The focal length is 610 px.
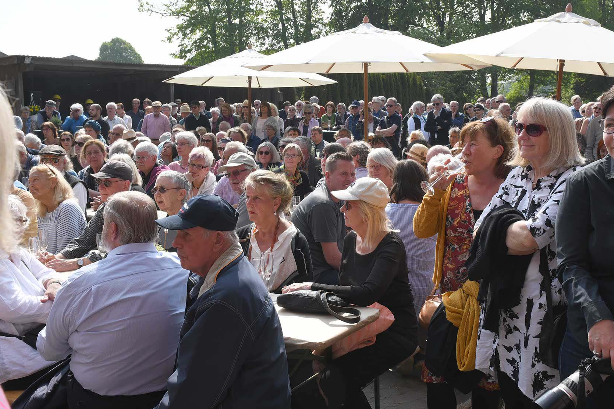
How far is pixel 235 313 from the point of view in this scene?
2.57m

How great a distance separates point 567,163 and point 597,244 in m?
0.69

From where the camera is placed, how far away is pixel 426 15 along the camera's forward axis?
1559 inches

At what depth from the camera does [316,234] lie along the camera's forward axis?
4.60 metres

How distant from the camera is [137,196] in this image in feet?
11.1

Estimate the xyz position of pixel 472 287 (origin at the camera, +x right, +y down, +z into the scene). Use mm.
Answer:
(884, 441, 3214)

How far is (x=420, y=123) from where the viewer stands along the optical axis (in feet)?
47.7

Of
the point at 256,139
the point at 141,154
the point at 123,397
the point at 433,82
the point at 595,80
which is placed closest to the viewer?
the point at 123,397

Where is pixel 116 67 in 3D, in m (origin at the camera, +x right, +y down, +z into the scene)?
(-6.10, -4.41, 19.61)

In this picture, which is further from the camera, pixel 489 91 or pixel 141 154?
pixel 489 91

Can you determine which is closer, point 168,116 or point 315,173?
point 315,173

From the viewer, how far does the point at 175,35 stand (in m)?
40.7

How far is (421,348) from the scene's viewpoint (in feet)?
16.0

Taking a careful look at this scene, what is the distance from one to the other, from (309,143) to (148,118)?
783 centimetres

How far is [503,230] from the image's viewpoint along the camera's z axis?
114 inches

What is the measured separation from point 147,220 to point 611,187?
2.25 meters

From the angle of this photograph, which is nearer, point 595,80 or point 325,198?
point 325,198

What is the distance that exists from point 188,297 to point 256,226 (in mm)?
1295

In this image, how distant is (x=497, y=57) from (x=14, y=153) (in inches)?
239

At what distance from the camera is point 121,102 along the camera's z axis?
68.9 ft

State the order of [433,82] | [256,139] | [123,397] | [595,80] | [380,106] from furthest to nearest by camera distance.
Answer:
[595,80], [433,82], [380,106], [256,139], [123,397]

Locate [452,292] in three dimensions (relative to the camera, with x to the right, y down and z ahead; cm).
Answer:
(82, 50, 342)

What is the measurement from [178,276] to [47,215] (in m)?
2.80
